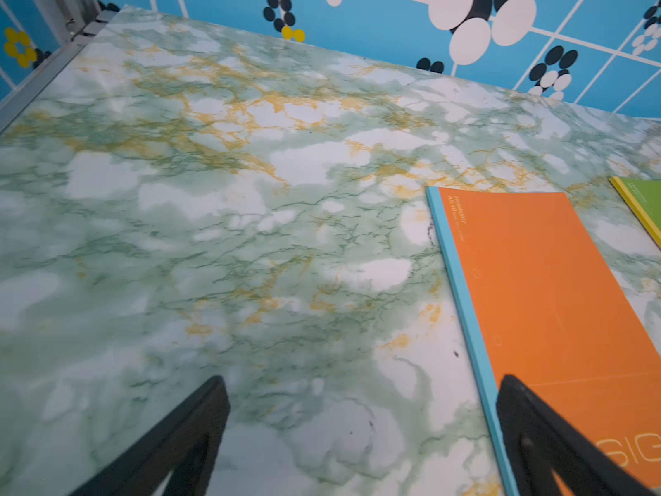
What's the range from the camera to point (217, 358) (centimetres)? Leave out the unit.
16.5
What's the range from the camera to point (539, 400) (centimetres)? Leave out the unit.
7.6
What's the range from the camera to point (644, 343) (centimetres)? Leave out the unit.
19.7
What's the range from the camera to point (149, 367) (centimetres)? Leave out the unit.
15.9
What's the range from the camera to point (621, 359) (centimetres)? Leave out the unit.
19.0
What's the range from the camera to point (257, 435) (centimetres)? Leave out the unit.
15.0
